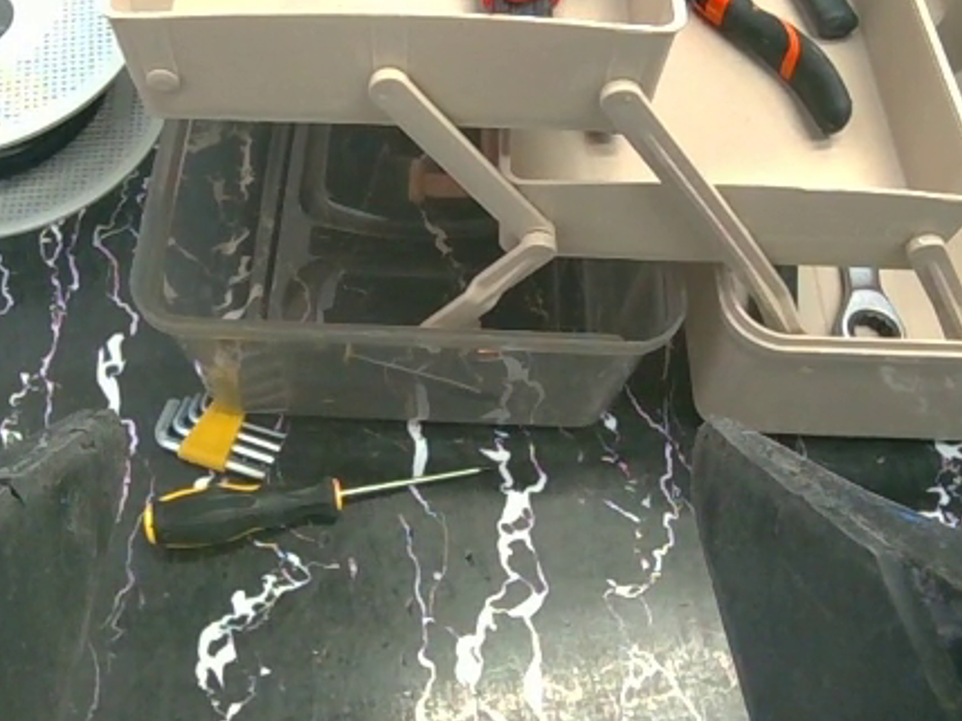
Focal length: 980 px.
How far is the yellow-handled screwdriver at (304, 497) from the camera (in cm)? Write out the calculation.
Actual size ≈ 15.1 cm
Edges: (145, 526), (481, 467)
Size in the image = √((481 − 145)² + (526 − 467)²) = 341 px
Depth = focal length × actual size ÷ size in the image = 980 × 15.1 ÷ 341 = 43.4 cm
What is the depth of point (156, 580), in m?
0.42
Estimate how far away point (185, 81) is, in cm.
29.9
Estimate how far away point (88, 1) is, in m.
0.52
